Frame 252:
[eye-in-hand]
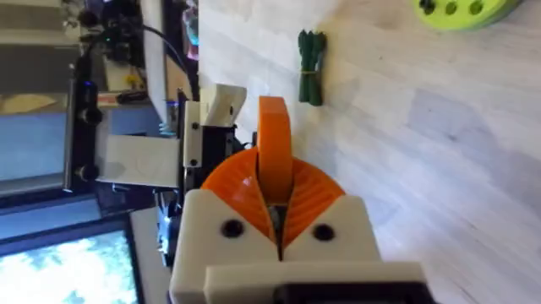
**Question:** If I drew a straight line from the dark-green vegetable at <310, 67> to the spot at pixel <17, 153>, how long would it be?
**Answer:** ~3.494m.

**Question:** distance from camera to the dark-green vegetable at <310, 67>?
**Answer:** ~0.407m.

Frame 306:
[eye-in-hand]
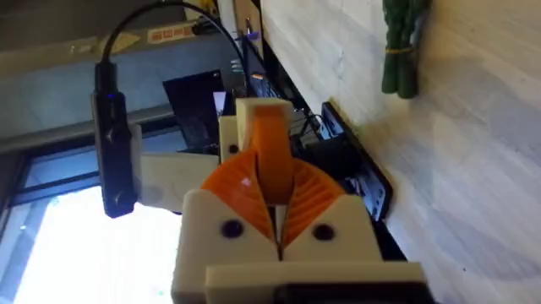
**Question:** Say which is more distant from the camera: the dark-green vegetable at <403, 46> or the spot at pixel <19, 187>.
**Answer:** The spot at pixel <19, 187>.

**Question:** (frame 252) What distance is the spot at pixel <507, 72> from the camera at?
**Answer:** ~0.224m.

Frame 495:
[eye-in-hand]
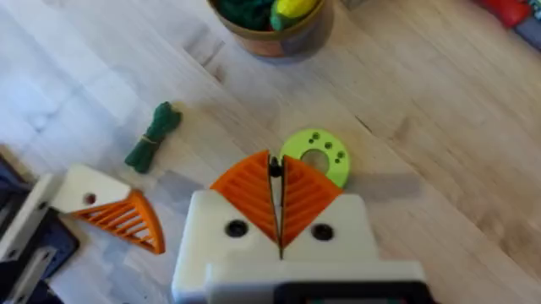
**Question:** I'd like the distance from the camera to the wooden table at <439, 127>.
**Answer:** ~0.394m.

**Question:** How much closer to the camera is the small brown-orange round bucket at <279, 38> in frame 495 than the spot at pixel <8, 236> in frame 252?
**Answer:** 2.437m.

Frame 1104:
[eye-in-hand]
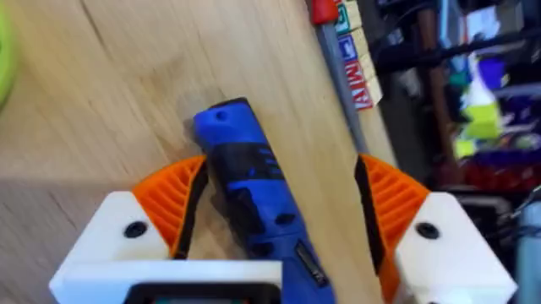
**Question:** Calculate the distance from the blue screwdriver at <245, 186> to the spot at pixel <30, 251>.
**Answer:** ~0.111m.

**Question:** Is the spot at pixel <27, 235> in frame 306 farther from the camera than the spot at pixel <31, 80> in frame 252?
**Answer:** No.

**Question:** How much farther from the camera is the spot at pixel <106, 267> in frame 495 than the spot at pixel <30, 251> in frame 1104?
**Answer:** 0.270m.

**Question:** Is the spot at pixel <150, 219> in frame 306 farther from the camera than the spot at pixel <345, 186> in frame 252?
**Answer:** Yes.

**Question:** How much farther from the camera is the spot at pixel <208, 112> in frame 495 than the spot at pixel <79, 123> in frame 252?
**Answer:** 0.083m.

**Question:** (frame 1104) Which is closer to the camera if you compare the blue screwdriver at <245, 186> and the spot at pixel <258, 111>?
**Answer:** The blue screwdriver at <245, 186>.

